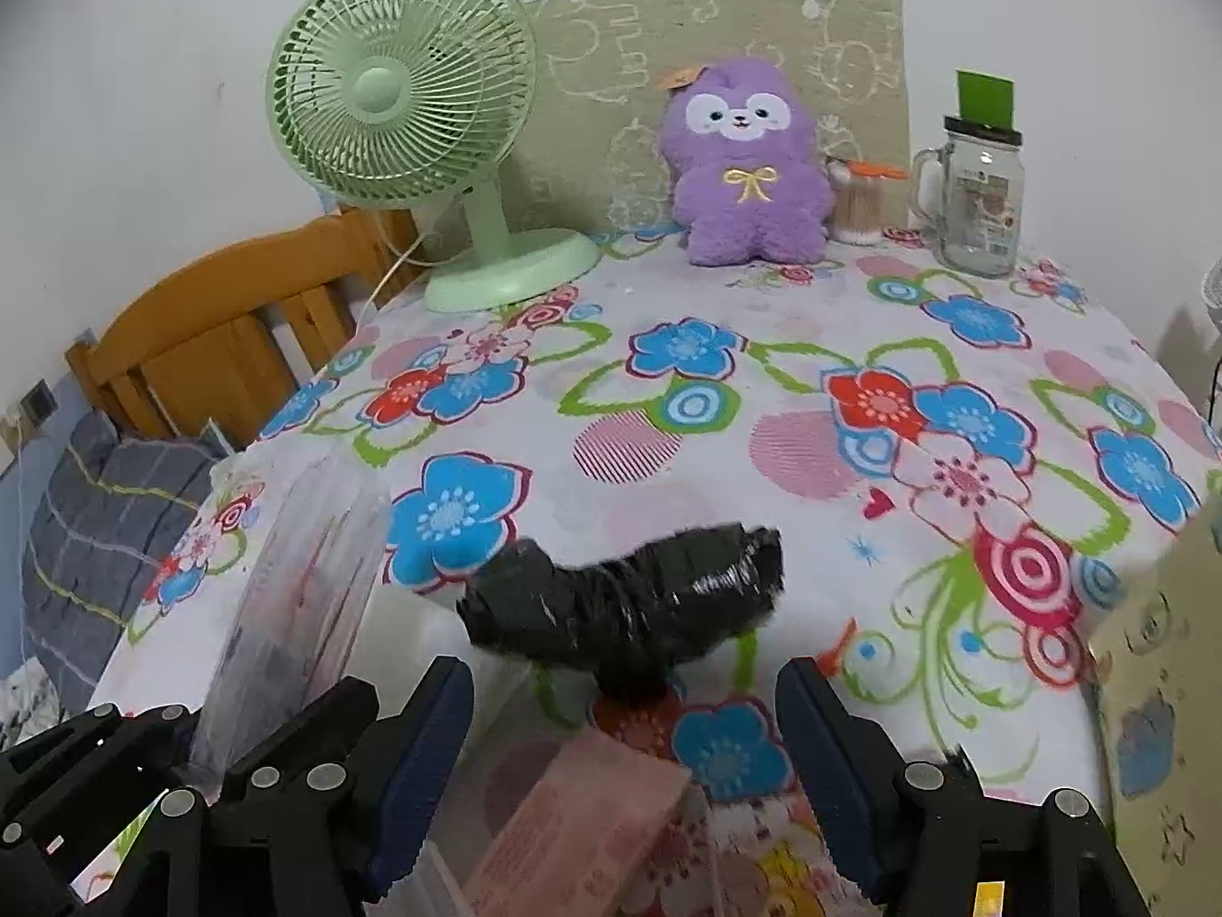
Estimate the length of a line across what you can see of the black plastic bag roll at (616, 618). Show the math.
Actual size ≈ 8.7 cm
Endpoints: (467, 630), (772, 607)
Apparent size = √((772 − 467)² + (630 − 607)²) = 306 px
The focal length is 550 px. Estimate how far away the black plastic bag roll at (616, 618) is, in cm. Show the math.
Depth = focal length × actual size ÷ apparent size = 550 × 8.7 ÷ 306 = 15.6 cm
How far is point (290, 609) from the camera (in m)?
0.120
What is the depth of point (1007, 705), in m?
0.141
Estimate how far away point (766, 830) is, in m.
0.115
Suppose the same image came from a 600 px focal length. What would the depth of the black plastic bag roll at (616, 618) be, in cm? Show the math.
Depth = focal length × actual size ÷ apparent size = 600 × 8.7 ÷ 306 = 17.1 cm
